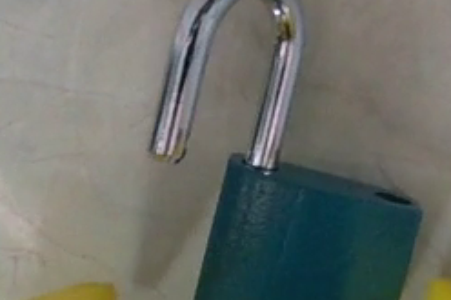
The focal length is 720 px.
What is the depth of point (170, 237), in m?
0.096
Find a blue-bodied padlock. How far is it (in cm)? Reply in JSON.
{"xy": [310, 248], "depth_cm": 8.4}
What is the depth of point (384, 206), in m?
0.085
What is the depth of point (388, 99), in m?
0.094
